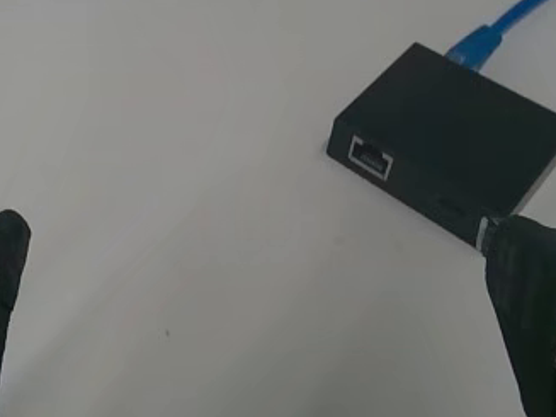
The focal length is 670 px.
The surface at (550, 274) is at a depth of 8.6 cm.
In the comparison between the surface at (395, 244) and the surface at (492, 274), the closer to the camera is the surface at (492, 274).
Of the surface at (264, 327) and the surface at (373, 108), the one sitting further away is the surface at (373, 108).
